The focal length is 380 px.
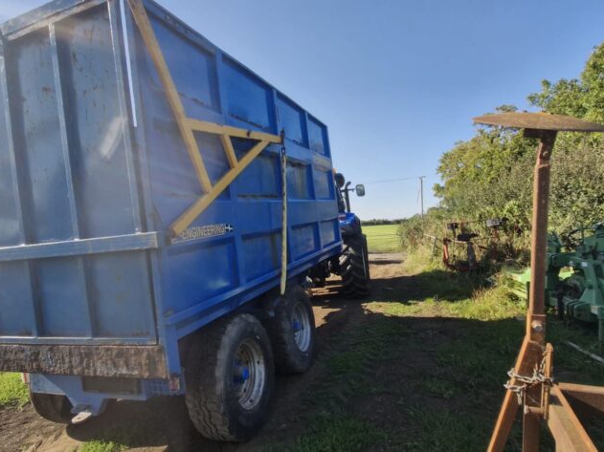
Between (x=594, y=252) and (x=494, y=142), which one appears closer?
(x=594, y=252)

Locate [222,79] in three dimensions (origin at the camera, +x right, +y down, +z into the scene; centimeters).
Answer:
(-69, -126, 327)

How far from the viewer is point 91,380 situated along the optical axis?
256 cm

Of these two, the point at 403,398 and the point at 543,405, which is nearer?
the point at 543,405

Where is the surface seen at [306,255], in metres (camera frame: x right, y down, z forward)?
(0.05, 0.38, 4.98)

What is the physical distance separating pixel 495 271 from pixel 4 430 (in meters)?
8.14

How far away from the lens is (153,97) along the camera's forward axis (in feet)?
7.93

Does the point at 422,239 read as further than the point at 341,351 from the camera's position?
Yes

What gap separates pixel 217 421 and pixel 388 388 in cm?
184

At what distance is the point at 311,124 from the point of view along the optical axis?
18.9ft

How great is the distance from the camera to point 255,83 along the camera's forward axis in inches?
158

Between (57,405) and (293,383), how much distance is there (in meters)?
2.19

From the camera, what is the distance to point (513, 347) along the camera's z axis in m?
4.44

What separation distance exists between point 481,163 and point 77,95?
27.8 metres

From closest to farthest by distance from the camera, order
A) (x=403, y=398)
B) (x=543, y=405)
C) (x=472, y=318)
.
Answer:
1. (x=543, y=405)
2. (x=403, y=398)
3. (x=472, y=318)

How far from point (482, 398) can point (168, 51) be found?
3820mm

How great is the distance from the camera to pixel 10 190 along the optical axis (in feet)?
8.41

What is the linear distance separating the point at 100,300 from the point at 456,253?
8.70 metres

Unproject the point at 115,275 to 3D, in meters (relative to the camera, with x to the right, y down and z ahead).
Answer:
(-1.16, 0.31, 2.32)

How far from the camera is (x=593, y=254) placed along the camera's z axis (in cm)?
464

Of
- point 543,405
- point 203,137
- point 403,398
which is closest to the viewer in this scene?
point 543,405

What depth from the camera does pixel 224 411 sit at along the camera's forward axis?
2.68m

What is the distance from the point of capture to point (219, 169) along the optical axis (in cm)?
308
